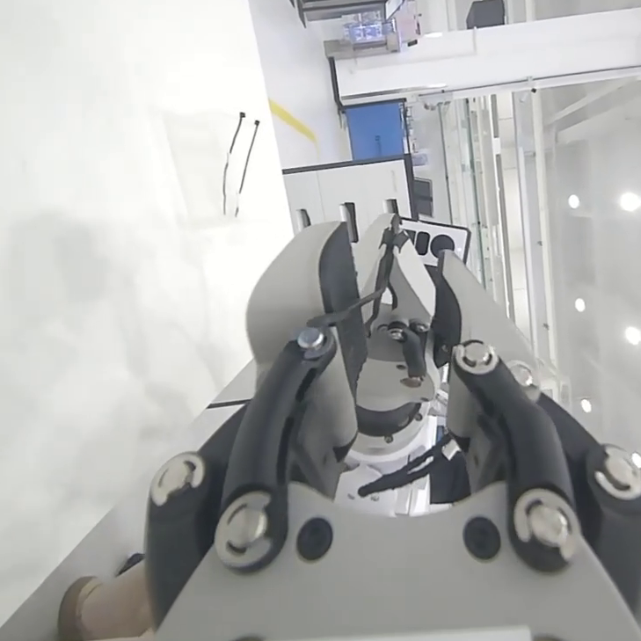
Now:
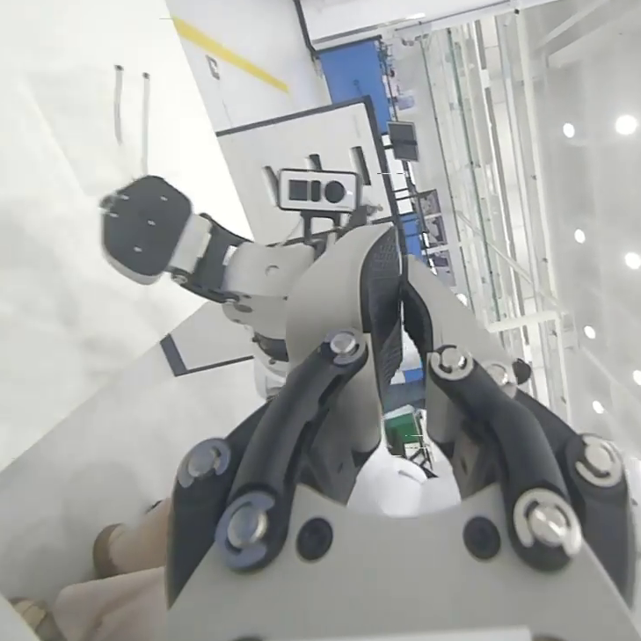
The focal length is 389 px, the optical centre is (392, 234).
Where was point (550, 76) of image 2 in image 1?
[558, 150]
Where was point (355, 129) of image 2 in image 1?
[392, 183]
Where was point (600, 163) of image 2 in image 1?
[605, 237]
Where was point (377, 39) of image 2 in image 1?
[401, 101]
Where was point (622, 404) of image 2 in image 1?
hidden
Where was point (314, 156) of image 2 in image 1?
[349, 204]
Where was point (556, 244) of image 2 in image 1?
[557, 311]
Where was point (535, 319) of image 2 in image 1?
hidden
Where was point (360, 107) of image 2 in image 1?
[399, 164]
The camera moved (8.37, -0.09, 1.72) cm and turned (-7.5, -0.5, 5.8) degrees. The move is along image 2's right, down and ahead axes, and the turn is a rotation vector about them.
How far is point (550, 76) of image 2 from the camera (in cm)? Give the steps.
In image 1: (558, 150)
Lens distortion: small
Corrected for the turn = (558, 150) rotated by (7.5, 0.5, -5.8) degrees = (557, 77)
Disparity in x = 557 - 550 = 7 px, too small to triangulate
Depth by eye ≈ 401.6 cm
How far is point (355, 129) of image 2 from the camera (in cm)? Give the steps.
In image 1: (392, 183)
Lens distortion: small
Corrected for the turn = (392, 183) rotated by (7.5, 0.5, -5.8) degrees = (388, 130)
Disparity in x = 388 - 355 = 33 px
Pixels from centre = 388 - 392 = -4 px
Depth = (focal length * move right - pixels from centre * move ahead) / disparity = (389 * 8.37 - (-4) * 1.72) / 33 = (3255.93 - (-6.88)) / 33 = 3262.81 / 33 = 98.9 cm
